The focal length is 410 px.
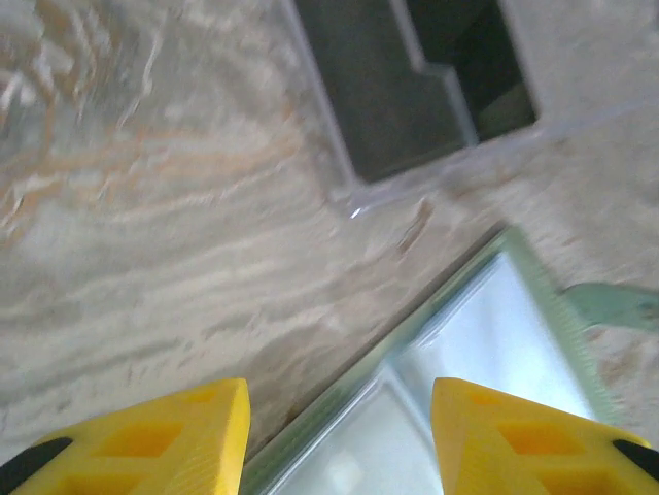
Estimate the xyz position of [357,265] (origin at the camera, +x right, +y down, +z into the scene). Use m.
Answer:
(0.008, 0.006, 0.135)

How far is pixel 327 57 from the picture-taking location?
0.457 feet

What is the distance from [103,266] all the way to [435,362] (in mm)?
107

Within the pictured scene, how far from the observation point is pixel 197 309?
111mm

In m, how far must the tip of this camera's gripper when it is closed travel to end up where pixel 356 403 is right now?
0.037

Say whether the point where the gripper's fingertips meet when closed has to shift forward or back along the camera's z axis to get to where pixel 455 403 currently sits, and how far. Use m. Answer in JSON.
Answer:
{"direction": "back", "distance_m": 0.017}

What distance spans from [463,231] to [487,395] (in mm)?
90

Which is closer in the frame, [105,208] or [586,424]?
[586,424]

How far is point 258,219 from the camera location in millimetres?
122

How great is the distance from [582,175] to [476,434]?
182mm

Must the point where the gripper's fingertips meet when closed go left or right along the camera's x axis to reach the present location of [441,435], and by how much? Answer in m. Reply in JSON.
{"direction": "right", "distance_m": 0.022}

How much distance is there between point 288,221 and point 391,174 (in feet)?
0.144

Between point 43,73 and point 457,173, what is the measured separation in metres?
0.138

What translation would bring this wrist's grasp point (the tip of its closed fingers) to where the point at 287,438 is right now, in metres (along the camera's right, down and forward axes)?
(-0.015, 0.020, 0.024)

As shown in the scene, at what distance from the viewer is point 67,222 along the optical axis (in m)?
0.099

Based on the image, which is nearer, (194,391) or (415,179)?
(194,391)

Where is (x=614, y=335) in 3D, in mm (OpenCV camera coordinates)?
(135, 42, 193)

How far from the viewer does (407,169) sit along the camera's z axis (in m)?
0.149

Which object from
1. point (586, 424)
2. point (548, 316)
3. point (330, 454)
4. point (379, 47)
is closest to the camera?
point (586, 424)

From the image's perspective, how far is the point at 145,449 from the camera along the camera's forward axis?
0.235ft

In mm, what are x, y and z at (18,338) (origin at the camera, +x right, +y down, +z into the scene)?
(-73, 21, 92)

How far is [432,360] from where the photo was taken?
0.140 meters

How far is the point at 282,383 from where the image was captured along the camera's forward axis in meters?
0.119

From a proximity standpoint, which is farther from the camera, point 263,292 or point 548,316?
point 548,316

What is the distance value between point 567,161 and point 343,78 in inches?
4.95

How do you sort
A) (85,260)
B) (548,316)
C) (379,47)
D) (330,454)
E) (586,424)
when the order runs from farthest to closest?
(548,316)
(379,47)
(330,454)
(85,260)
(586,424)

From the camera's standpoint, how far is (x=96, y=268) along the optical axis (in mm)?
101
